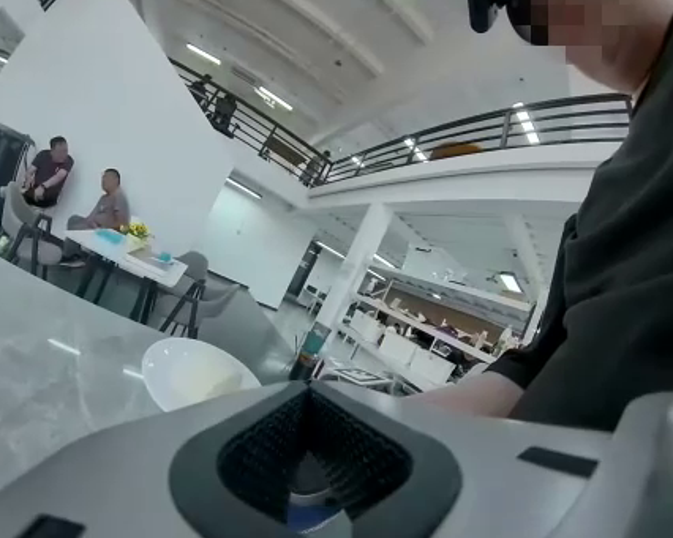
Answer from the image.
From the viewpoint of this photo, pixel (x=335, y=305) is 2.96 m away.
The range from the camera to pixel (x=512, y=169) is 1.75 m.
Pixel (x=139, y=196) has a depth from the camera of 2.27 m.
